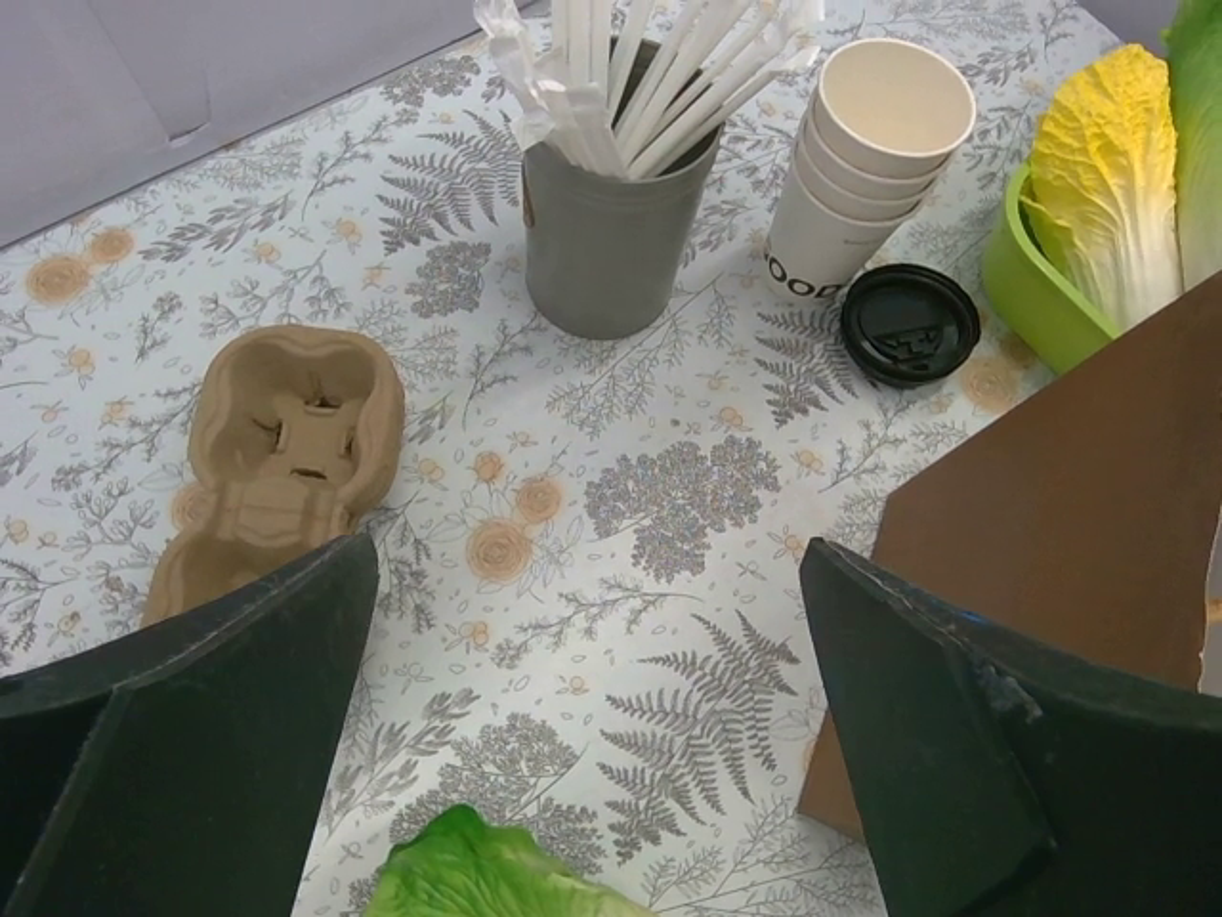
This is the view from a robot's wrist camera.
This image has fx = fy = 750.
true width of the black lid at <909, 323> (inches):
3.7
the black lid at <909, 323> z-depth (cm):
52.6
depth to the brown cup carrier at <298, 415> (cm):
44.7
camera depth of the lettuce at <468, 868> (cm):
34.4
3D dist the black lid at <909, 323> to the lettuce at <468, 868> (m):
0.440
